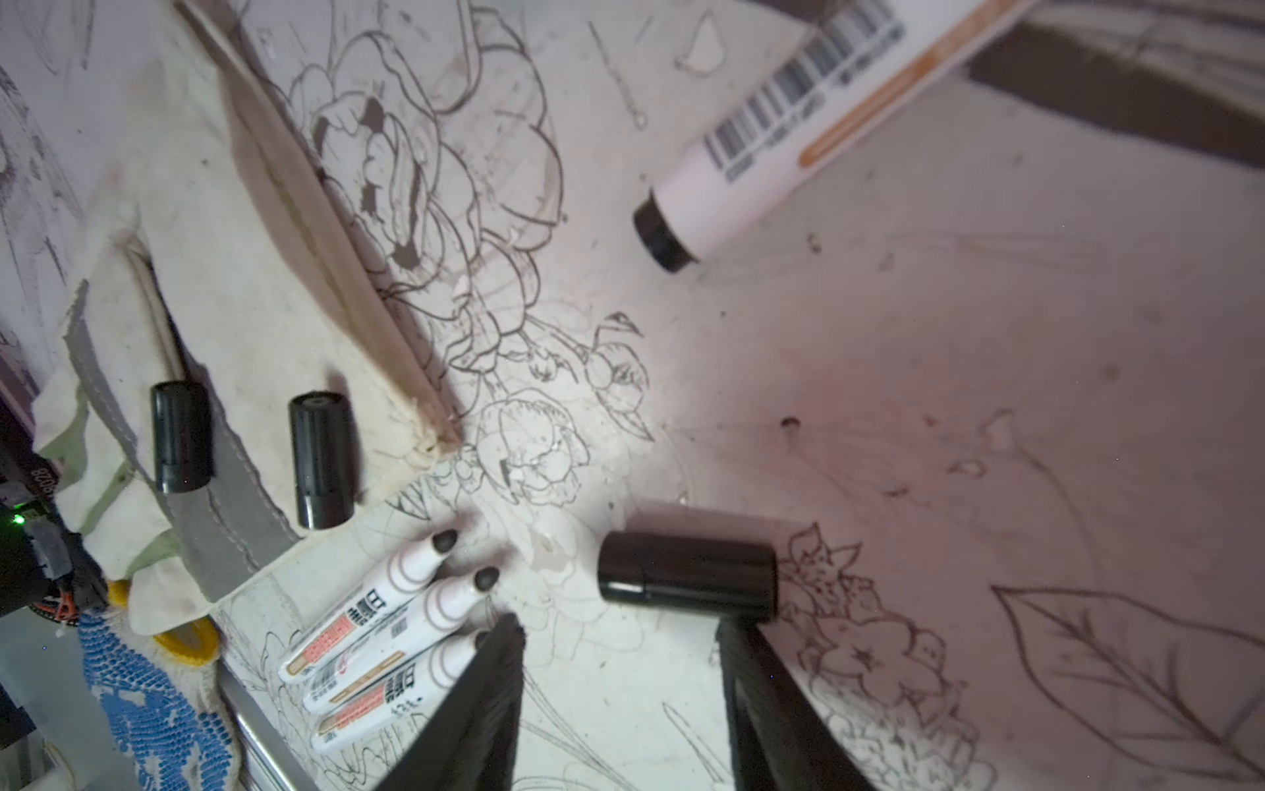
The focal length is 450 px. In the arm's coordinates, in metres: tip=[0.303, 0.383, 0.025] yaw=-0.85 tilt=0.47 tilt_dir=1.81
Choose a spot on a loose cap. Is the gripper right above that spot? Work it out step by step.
Loose cap: pixel (687, 572)
Going straight down, the gripper lands at: (636, 600)
Error right in the picture ≈ 0.014 m
Error up in the picture ≈ 0.016 m
Picture right, in the arm's axes = (cos(yaw), sin(yaw)) = (cos(-0.85), sin(-0.85)) = (0.660, -0.751)
Picture up, in the arm's axes = (-sin(yaw), cos(yaw)) = (0.751, 0.660)
Move = error right · picture right + error up · picture up = 0.014 · (0.660, -0.751) + 0.016 · (0.751, 0.660) = (0.021, 0.000) m
Target = tip + move = (0.303, 0.383) + (0.021, 0.000) = (0.324, 0.383) m
Length of the move = √(0.021² + 0.000²) = 0.021 m
Lined up (within 0.02 m)? 0.021 ≥ 0.02, so no
